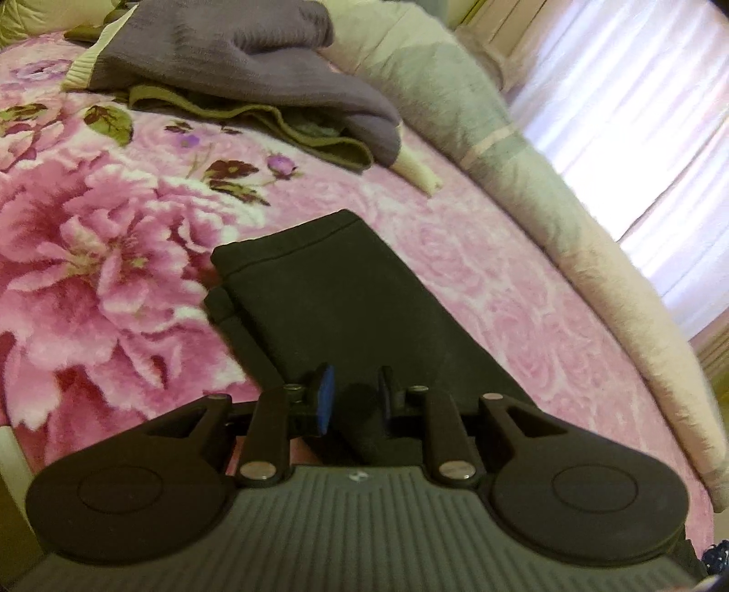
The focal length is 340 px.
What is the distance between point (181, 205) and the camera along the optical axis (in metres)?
0.201

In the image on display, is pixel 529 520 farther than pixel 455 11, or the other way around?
pixel 455 11

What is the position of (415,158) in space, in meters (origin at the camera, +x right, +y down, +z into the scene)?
(0.079, -0.183, 0.440)

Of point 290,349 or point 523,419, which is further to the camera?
point 290,349

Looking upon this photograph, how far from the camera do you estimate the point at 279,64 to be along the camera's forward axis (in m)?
0.311

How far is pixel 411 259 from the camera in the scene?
31.3cm

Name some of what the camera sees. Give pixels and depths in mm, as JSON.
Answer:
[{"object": "dark trousers", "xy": [346, 300], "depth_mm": 200}, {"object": "purple sweater", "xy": [237, 59], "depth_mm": 260}, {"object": "pink blanket", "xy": [479, 273], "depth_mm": 380}, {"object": "beige rolled duvet", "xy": [606, 291], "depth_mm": 551}]

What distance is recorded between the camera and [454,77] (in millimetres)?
688

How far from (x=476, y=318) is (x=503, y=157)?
1.521 ft

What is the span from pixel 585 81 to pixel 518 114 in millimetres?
464

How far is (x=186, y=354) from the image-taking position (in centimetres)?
14.5

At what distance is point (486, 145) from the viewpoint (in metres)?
0.617

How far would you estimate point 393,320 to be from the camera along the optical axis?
0.684 ft

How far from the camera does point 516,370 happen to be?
0.293 metres

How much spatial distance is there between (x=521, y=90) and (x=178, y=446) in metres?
2.029

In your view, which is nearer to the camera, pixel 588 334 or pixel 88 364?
pixel 88 364

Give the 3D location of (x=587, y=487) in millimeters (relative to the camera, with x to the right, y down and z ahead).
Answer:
(44, 38, 45)

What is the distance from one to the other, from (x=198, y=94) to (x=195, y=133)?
0.056 meters
